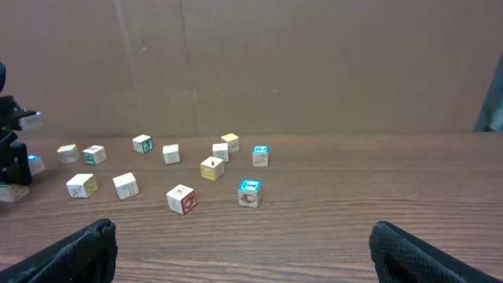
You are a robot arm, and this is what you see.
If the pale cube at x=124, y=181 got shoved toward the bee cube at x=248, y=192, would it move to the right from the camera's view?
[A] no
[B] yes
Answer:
B
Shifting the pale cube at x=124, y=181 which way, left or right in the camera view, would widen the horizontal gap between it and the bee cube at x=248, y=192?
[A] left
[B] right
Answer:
A
